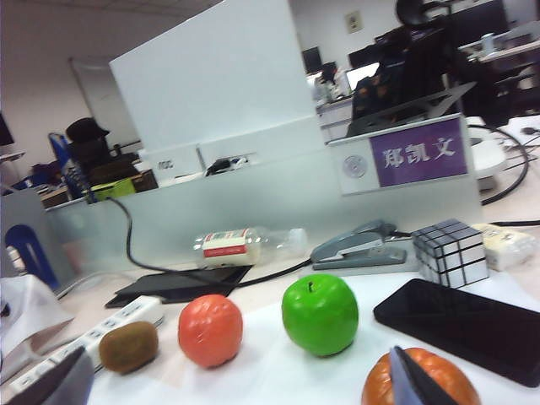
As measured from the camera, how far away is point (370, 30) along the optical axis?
233.18 inches

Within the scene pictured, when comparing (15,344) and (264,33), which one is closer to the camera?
(15,344)

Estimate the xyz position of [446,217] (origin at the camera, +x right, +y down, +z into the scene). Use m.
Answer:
(0.253, 0.024, 0.567)

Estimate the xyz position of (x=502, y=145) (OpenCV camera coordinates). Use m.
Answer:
(0.514, -0.126, 0.871)

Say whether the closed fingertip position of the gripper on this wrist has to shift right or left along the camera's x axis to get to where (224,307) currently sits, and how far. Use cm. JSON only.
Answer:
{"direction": "left", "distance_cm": 4.8}

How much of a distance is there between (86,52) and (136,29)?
95.8 cm

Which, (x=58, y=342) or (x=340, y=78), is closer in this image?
(x=58, y=342)

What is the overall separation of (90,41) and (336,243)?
5167 mm

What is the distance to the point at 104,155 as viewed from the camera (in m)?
2.31

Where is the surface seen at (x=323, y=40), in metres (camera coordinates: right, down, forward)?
(0.780, -2.572, 6.176)

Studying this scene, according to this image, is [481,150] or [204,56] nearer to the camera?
[481,150]

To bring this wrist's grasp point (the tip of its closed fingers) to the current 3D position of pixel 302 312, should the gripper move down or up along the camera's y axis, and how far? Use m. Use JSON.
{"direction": "down", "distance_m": 0.072}

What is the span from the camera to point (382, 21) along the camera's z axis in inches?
229.44

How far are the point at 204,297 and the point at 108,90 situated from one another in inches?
198.83

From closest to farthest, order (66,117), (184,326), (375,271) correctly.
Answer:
(184,326), (375,271), (66,117)

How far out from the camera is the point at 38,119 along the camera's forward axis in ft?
13.16

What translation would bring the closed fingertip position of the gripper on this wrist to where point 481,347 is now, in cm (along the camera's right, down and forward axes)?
(18.7, 8.8, 23.6)

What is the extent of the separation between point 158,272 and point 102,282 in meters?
0.15

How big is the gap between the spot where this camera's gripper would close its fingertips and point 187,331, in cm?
34.7

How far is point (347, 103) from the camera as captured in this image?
3.47m

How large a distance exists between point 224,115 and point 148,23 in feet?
18.05

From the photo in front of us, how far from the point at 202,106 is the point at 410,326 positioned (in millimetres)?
648

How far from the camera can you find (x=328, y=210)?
634 mm

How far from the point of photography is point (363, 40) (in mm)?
5998

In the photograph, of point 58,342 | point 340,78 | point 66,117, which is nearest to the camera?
point 58,342

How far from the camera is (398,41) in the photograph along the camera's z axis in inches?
122.95

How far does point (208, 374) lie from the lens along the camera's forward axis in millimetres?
430
